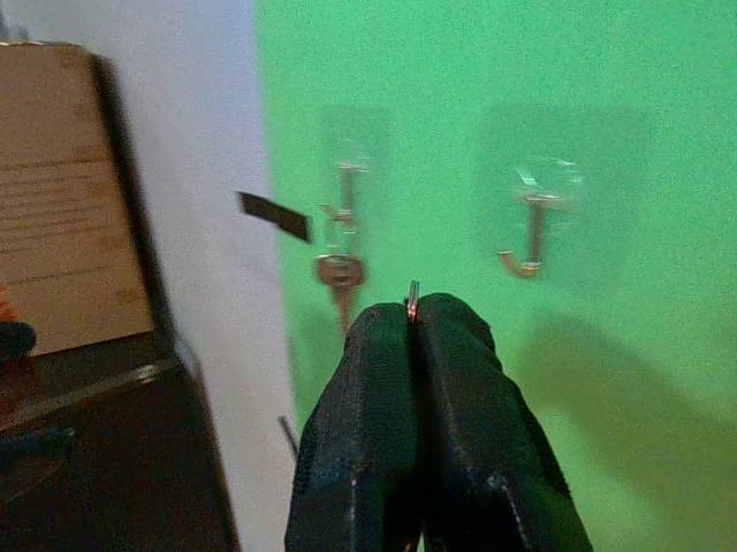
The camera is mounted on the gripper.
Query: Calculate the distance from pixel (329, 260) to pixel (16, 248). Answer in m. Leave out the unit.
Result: 0.543
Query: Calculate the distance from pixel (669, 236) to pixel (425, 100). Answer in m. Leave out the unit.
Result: 0.091
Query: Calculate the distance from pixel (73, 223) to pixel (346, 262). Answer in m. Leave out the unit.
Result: 0.514
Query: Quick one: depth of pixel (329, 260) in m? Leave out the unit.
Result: 0.224
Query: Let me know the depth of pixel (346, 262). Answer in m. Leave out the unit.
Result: 0.223
